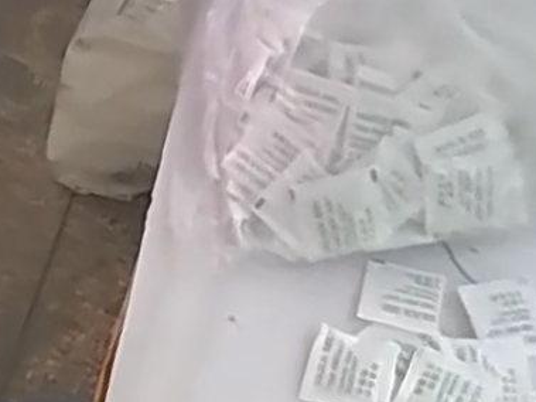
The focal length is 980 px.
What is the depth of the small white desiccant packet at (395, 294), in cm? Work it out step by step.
Endpoints: (360, 290), (442, 308)
Real span: about 4.2 cm
Span in the image = sqrt((442 - 360)^2 + (308 - 290)^2) = 84 px
Distance from the camera = focal length * real span / span in the image = 980 * 4.2 / 84 = 49.0 cm
